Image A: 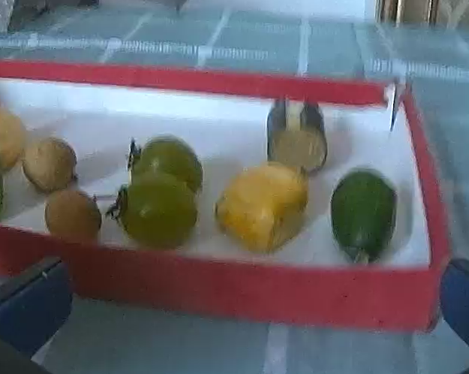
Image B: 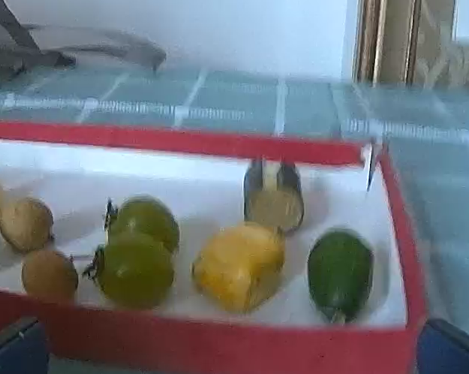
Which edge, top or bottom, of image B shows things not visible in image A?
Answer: top
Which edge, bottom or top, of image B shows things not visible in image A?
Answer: top
